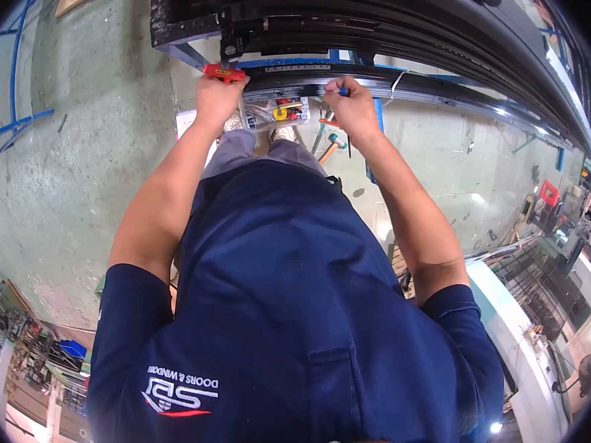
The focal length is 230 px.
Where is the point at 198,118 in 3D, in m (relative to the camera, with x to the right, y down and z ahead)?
(-0.146, -0.160, 0.301)

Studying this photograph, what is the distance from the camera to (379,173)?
33.4 centimetres

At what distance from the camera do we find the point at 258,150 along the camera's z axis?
1.202 meters

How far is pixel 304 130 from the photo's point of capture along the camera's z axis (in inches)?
48.40

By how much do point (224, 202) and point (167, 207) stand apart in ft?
0.267

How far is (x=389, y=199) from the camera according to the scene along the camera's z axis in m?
0.341

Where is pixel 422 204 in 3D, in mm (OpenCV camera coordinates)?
(190, -26, 301)

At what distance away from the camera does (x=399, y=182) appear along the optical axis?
0.312m

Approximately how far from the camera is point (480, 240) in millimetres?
2234

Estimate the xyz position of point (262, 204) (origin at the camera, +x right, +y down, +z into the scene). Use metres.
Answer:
(-0.035, -0.018, 0.242)

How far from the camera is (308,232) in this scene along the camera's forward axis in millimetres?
222

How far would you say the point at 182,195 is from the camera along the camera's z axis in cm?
28.8

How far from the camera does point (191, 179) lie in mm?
303
